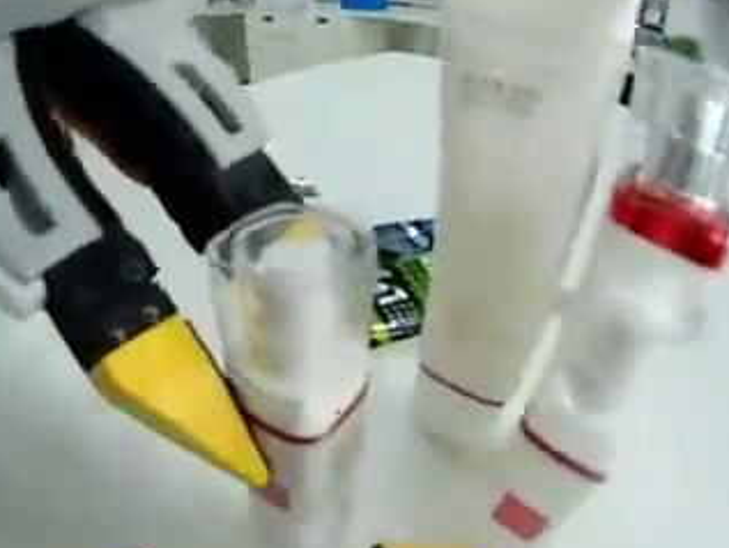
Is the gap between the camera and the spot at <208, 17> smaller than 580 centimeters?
Yes
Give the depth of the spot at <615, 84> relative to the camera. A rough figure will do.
11 centimeters
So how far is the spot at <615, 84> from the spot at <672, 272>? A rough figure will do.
5 centimeters
